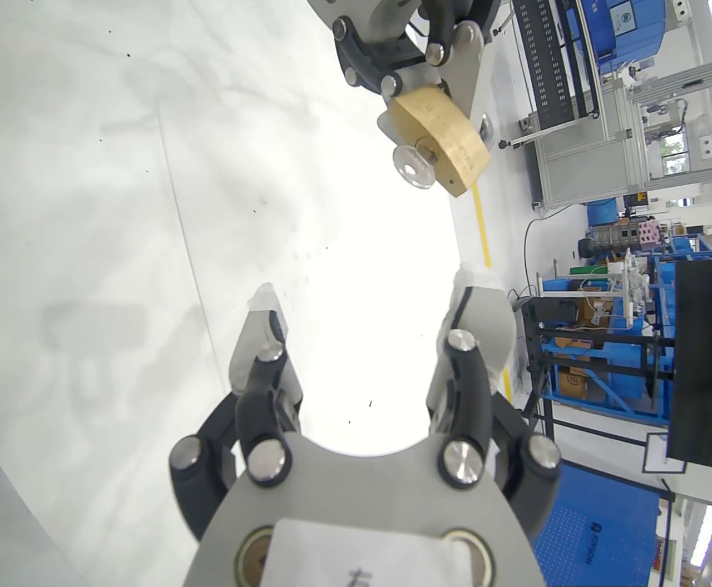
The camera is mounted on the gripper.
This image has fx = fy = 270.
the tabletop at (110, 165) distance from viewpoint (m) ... 0.187
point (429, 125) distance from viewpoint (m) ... 0.115
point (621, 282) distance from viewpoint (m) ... 2.682
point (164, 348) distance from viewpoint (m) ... 0.207
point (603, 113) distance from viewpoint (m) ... 1.946
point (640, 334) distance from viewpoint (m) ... 2.162
